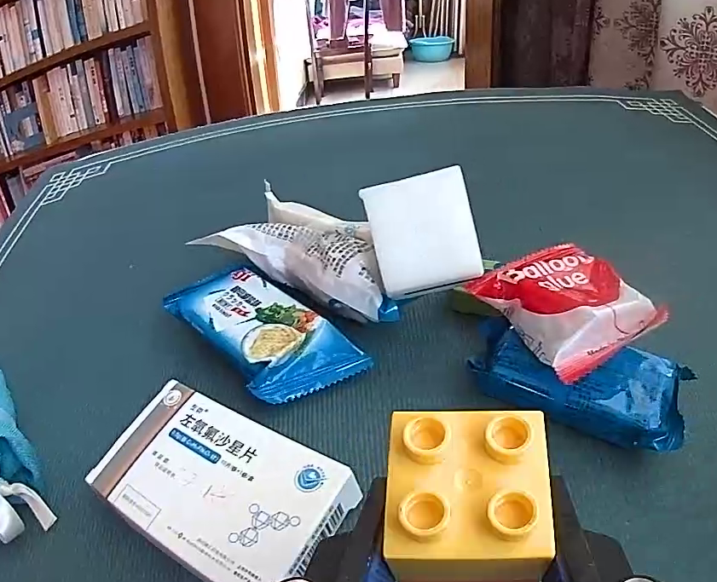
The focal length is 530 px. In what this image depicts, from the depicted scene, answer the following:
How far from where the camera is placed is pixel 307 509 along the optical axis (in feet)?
0.563

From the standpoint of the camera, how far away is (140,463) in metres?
0.194

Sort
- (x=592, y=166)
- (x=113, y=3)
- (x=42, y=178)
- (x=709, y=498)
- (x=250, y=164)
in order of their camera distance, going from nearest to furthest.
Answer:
(x=709, y=498)
(x=592, y=166)
(x=250, y=164)
(x=42, y=178)
(x=113, y=3)

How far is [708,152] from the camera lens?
1.331ft

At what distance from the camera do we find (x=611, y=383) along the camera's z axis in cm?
19.3

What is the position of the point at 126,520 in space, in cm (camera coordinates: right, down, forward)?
(-9.7, 8.6, 18.2)

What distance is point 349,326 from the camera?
10.63 inches

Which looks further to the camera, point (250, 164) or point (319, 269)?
point (250, 164)

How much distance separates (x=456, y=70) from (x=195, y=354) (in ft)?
12.435

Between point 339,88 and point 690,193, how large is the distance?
3.276 m

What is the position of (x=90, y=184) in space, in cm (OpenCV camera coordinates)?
(-27.6, -11.2, 47.9)

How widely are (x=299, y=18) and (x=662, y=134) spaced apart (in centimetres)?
295.6

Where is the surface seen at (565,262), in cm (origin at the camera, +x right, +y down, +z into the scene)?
(9.0, -1.4, 21.8)

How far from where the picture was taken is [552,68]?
3.114 ft

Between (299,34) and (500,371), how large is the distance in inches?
127.23

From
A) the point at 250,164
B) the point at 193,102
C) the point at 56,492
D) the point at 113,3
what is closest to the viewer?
the point at 56,492

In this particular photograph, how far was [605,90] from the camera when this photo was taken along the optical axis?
53.7cm

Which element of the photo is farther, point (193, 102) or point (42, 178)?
point (193, 102)

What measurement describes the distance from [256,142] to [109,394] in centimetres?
29.9

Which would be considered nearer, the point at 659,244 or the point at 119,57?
the point at 659,244

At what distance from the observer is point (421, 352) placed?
249 millimetres

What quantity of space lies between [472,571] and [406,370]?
15.8 centimetres

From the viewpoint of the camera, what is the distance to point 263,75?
160.3 centimetres
